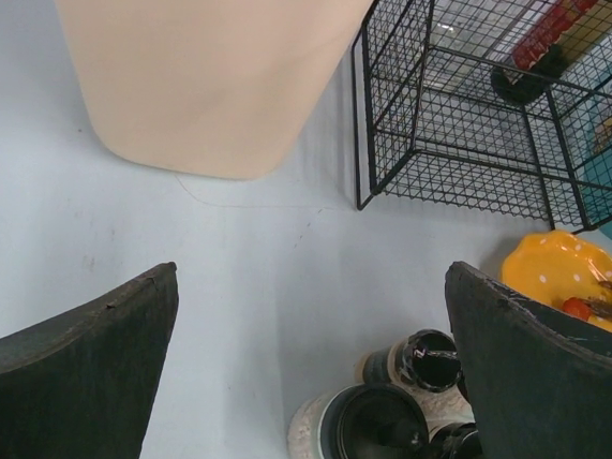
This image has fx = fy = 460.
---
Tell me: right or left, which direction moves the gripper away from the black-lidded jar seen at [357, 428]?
Left

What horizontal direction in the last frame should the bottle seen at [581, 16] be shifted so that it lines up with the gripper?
Left

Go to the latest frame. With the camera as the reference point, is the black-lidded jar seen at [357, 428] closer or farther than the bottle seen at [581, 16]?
Closer

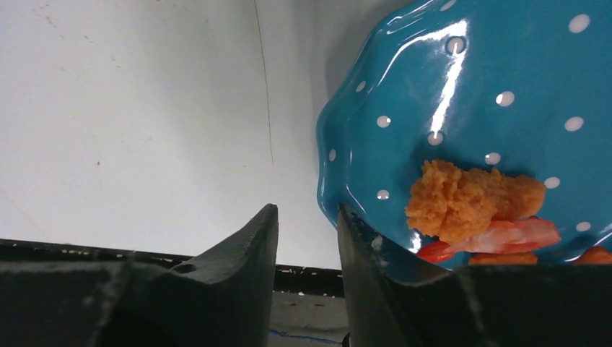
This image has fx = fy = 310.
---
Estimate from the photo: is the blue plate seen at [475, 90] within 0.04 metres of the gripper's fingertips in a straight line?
No

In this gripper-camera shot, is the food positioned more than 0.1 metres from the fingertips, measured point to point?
No

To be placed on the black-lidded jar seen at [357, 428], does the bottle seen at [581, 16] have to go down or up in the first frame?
Down

